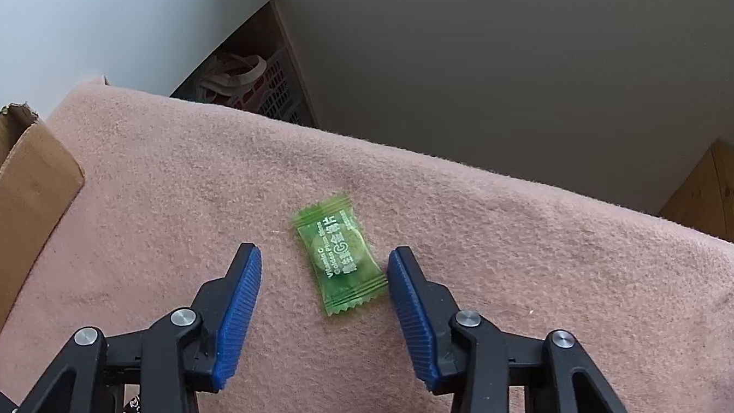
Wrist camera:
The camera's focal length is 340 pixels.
In the depth comparison of the pink basket and the green candy packet, the closer one is the green candy packet.
The width of the green candy packet is 24 mm.
